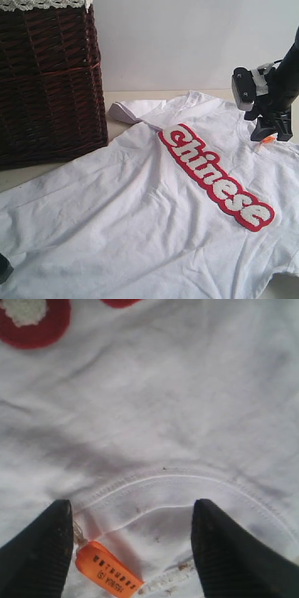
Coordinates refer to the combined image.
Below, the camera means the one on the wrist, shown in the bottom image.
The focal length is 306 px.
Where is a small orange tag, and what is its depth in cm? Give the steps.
Position in the image: (105, 571)
Edge pixels: (96, 583), (118, 559)
Size in the image = √((118 − 96)² + (583 − 559)²) = 33 px
Real size ≈ 1.5 cm
Distance from the camera = focal length × real size ÷ size in the image = 306 × 1.5 ÷ 33 = 13.9 cm
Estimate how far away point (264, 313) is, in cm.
16.1
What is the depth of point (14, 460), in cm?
13.8
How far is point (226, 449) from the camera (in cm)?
16.7
